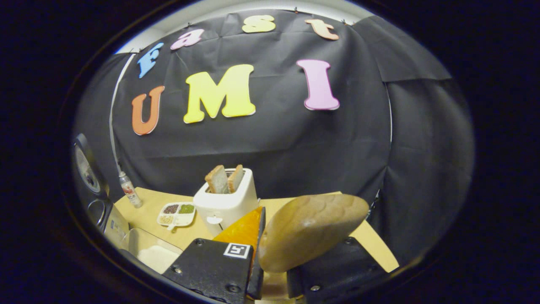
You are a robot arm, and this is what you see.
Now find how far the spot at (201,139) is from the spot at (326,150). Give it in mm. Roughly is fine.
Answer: 567mm
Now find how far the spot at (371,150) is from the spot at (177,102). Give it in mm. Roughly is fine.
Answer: 1022mm
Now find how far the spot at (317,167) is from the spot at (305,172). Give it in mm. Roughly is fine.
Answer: 61mm
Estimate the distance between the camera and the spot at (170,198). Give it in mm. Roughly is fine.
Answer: 457mm
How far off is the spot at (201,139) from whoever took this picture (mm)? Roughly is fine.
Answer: 556mm
